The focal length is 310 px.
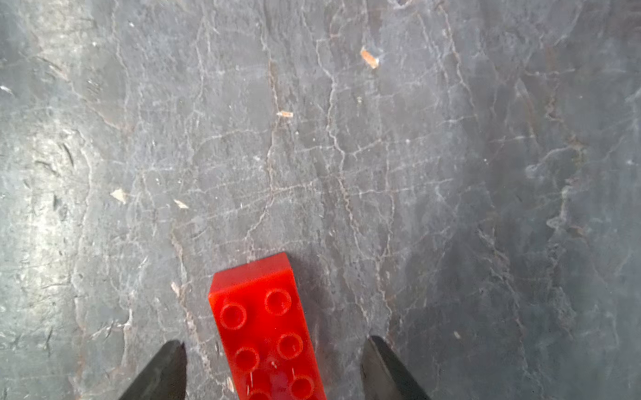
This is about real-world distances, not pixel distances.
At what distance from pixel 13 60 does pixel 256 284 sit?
0.117 m

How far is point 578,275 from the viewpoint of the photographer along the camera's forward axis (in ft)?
0.539

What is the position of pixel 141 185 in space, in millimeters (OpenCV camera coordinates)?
(-71, -5, 113)

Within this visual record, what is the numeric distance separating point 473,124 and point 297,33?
81 millimetres

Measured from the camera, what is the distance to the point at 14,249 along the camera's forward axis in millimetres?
105

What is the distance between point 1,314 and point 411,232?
17.1 centimetres

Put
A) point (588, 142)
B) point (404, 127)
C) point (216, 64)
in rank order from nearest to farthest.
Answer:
point (216, 64) → point (404, 127) → point (588, 142)

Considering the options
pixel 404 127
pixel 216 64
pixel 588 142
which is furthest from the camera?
pixel 588 142

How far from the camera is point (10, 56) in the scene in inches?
3.76

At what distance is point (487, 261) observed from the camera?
0.500 feet

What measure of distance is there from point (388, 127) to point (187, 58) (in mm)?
83

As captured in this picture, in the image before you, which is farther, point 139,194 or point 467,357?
point 467,357

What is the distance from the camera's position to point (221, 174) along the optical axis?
0.392 feet

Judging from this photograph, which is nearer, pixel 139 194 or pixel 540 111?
pixel 139 194

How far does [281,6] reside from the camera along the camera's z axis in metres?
0.116

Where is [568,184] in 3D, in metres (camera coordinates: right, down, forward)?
(0.107, -0.007, 0.155)

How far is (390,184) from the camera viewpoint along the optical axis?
0.448 ft

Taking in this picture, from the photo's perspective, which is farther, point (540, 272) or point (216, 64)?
point (540, 272)

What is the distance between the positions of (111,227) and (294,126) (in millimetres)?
82

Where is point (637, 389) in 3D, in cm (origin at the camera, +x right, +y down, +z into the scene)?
(15.2, 8.6, 18.2)

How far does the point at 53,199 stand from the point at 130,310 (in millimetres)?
51

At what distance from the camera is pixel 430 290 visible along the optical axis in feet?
0.487

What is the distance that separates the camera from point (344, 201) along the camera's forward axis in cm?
13.3
